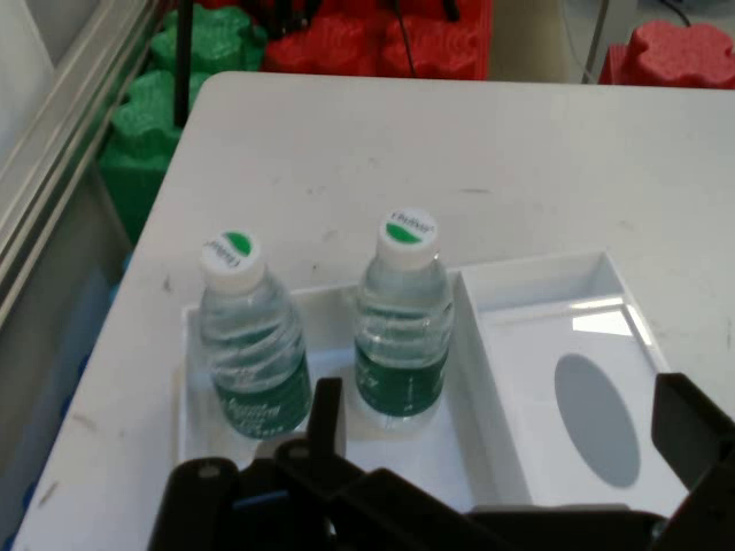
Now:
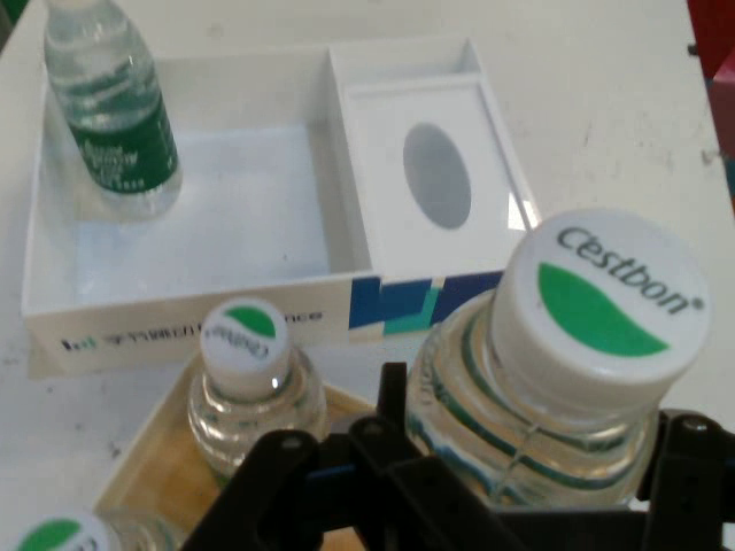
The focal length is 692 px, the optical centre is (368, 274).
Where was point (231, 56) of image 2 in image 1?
hidden
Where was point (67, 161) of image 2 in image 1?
[202, 401]
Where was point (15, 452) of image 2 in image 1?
out of view
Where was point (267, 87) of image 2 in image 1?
hidden
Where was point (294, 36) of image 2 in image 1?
hidden
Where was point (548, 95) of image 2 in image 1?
[680, 288]
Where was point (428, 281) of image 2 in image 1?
out of view
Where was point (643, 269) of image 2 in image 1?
out of view
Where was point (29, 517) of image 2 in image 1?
out of view
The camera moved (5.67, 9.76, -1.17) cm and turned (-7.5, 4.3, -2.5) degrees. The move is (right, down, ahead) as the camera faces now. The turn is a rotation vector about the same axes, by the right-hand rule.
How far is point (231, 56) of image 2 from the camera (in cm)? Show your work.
Match in image 1: hidden, so can't triangulate
Depth by eye ≈ 48.6 cm
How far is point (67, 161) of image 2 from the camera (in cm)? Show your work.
Match in image 1: (202, 401)
Lens distortion: small
Corrected for the turn = (202, 401) rotated by (7.5, -4.3, 2.5) degrees = (145, 302)
Disparity in y = 302 − 161 = 141 px
Pixels from centre = 302 − 274 = 28 px
Depth = (focal length × move down − pixels from centre × move ahead) ÷ disparity = (692 × 9.76 − 28 × (-1.17)) ÷ 141 = (6753.92 − (-32.76)) ÷ 141 = 6786.68 ÷ 141 = 48.1 cm
